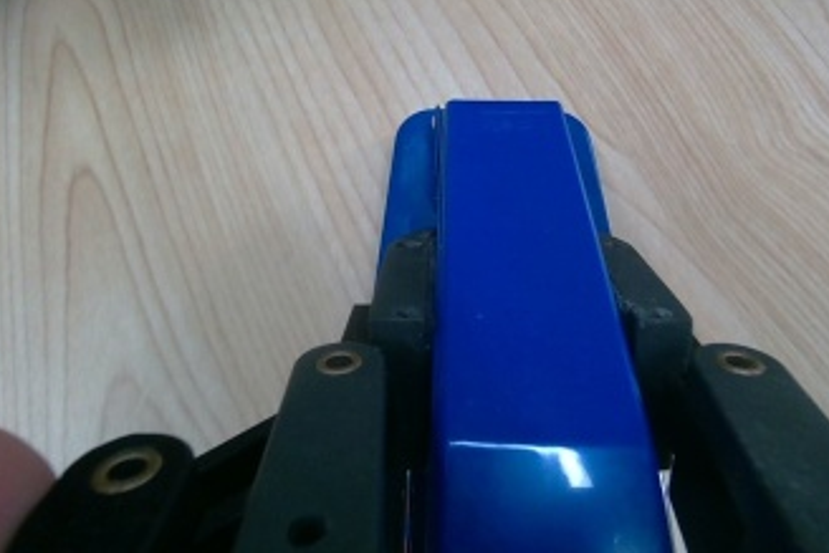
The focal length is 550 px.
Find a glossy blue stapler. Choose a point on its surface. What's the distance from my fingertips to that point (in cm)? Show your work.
Where the fingertips would meet: at (504, 291), depth ≈ 11.2 cm
Glossy blue stapler: at (521, 314), depth ≈ 7.6 cm
Forward = object depth - fingertip depth = 7.6 - 11.2 = -3.6 cm
Right of the fingertips ≈ -0.1 cm
Down from the fingertips ≈ 0.0 cm
Total distance = sqrt(forward^2 + right^2 + down^2) = sqrt((-3.6)^2 + (-0.1)^2 + 0.0^2) = 3.6 cm
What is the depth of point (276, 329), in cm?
12.2
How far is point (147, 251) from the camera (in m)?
0.130
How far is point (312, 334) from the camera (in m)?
0.121
